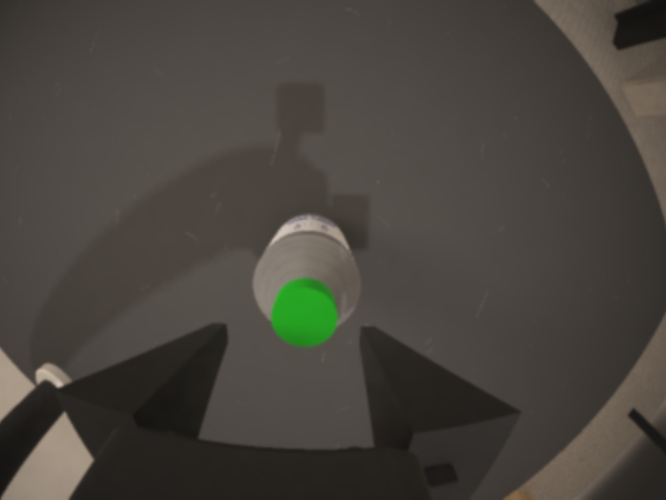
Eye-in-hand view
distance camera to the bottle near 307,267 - 14.6 cm.
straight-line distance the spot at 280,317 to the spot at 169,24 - 27.8 cm.
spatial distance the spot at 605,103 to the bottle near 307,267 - 40.8 cm.
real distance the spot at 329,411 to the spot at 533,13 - 50.1 cm.
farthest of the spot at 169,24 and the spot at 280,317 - The spot at 169,24.
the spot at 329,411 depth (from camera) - 29.9 cm.
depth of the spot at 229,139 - 22.5 cm.
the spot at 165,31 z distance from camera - 19.2 cm.
